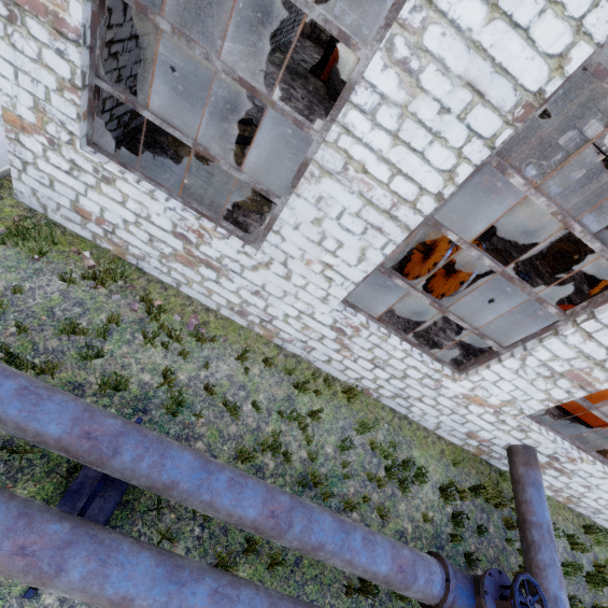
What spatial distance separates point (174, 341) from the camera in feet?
20.0

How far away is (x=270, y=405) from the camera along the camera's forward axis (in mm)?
6303

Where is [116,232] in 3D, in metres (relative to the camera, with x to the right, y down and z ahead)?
(-3.25, -1.22, 6.10)

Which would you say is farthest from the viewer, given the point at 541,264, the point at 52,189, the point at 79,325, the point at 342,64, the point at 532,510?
the point at 541,264

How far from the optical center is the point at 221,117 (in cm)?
919

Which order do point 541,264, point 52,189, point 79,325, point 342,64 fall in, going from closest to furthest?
point 79,325 → point 52,189 → point 342,64 → point 541,264

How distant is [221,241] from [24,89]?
3101mm

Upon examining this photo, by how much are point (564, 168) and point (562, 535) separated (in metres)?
39.7

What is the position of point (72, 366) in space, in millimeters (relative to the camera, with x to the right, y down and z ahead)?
(-3415, 933, 5112)

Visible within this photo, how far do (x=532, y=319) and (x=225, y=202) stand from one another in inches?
399

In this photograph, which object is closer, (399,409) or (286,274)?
(286,274)

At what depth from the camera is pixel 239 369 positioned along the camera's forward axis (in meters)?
6.40

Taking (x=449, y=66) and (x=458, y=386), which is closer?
(x=449, y=66)

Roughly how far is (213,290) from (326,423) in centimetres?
337

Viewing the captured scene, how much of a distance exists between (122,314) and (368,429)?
5096mm

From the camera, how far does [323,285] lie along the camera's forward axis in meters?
5.72

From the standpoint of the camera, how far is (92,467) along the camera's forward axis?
3.78m

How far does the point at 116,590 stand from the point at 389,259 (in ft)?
26.0

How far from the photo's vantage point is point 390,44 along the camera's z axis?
3418mm

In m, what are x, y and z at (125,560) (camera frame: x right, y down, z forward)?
(-1.72, 2.47, 3.24)

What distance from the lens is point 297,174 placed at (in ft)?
15.4

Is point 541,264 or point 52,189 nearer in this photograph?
point 52,189

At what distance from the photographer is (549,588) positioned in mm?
5597
